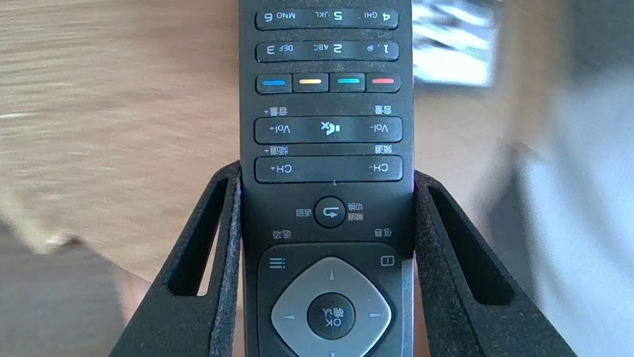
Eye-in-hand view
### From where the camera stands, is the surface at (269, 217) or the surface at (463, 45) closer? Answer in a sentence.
That would be the surface at (269, 217).

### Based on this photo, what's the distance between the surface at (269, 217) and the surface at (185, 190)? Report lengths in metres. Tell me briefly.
Roughly 0.169 m in a straight line.

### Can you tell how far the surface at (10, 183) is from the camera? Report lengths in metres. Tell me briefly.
0.231 m, roughly.

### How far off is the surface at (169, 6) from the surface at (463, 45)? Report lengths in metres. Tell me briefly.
Somewhere around 0.224 m.

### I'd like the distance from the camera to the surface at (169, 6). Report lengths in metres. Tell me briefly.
Roughly 0.275 m from the viewpoint.

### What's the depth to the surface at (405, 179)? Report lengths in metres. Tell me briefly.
About 0.116 m from the camera.

